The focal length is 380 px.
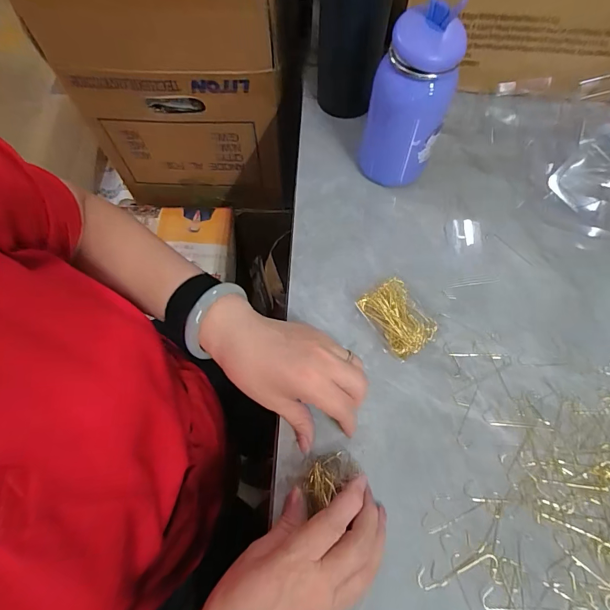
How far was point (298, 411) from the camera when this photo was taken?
30.9cm

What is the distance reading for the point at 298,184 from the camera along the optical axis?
432 mm

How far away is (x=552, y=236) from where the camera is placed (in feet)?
1.333

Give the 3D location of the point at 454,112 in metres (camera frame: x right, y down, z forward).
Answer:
(0.186, -0.239, 0.475)

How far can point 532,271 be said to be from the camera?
0.393 meters

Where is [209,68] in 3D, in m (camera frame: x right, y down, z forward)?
(-0.132, -0.327, 0.530)

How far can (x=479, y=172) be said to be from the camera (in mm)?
446

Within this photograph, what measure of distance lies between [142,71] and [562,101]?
21.80 inches

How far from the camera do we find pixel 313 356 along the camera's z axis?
0.942 ft

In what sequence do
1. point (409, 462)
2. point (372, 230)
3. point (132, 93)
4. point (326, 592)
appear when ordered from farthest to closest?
point (132, 93) → point (372, 230) → point (409, 462) → point (326, 592)

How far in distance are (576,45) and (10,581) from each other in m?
0.659

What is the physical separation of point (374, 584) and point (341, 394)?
0.144 m

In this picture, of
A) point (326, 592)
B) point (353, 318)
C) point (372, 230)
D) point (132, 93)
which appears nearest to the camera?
point (326, 592)

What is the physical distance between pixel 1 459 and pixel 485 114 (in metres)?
0.563

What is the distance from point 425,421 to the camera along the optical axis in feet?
1.108

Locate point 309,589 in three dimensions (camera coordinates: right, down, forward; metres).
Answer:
(0.003, 0.187, 0.251)

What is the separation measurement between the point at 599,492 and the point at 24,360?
1.395 feet

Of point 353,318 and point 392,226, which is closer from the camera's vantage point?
point 353,318

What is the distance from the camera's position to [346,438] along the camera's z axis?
33.1 centimetres

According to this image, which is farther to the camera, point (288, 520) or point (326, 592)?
point (288, 520)

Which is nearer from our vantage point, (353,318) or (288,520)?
(288,520)

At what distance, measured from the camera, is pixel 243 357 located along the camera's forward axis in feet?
0.956

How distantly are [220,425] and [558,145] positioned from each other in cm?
50.5
